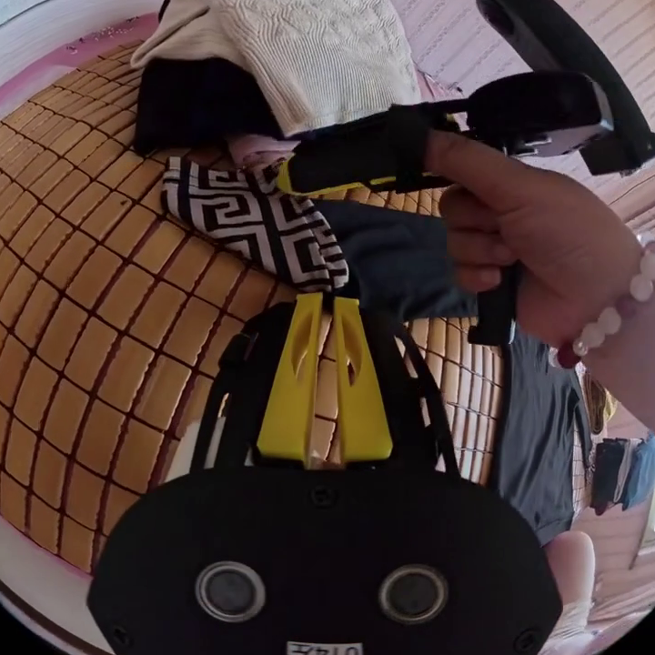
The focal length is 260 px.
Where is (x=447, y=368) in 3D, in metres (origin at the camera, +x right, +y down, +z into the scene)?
(0.115, 0.042, 0.232)

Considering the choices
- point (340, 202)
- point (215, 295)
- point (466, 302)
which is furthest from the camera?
point (466, 302)

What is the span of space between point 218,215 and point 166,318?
8.1 cm

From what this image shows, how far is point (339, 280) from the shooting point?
180 millimetres

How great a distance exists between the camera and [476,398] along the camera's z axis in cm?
24.5

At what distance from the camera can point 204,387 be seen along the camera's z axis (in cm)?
13.7

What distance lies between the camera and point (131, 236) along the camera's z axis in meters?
0.131

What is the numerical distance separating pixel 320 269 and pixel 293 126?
0.336 ft

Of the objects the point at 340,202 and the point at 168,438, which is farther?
the point at 340,202

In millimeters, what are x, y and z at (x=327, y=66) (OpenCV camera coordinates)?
(-2, -181, 120)

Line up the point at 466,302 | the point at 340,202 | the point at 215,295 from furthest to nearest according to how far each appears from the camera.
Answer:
the point at 466,302 → the point at 340,202 → the point at 215,295

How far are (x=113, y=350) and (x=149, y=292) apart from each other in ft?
0.135

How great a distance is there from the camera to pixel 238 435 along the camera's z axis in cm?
6.7

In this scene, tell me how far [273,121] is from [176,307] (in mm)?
143

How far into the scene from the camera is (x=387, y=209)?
0.249 metres

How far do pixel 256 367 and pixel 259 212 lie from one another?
0.444 ft

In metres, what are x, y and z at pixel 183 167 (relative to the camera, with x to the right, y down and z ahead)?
(-0.113, -0.118, 0.153)

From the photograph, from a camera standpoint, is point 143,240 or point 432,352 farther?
point 432,352

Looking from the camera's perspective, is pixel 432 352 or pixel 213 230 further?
pixel 432 352

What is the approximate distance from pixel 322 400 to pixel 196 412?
0.080m

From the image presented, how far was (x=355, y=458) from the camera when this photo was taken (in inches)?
2.54

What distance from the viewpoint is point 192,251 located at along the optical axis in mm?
151

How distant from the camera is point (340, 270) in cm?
18.0
